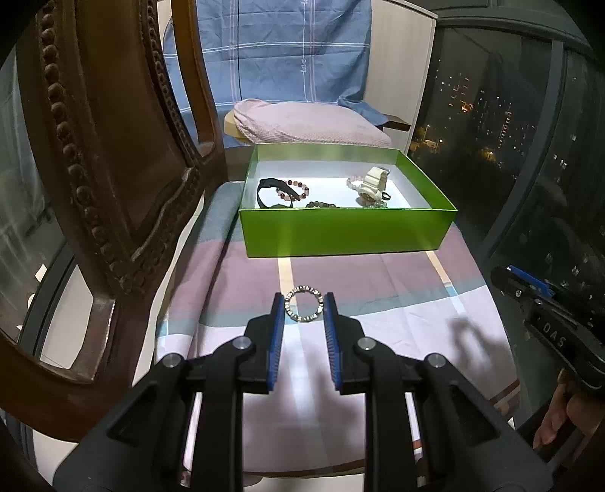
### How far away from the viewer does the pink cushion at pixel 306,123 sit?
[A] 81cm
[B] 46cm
[B] 46cm

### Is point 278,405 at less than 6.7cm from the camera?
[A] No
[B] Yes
[A] No

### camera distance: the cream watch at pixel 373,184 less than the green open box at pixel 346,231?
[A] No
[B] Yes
[A] No

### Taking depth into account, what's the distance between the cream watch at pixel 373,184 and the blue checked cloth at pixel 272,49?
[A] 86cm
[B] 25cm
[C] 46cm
[A] 86cm

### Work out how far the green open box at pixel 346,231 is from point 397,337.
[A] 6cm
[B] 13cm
[B] 13cm

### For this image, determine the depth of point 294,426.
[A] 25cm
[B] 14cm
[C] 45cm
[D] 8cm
[B] 14cm

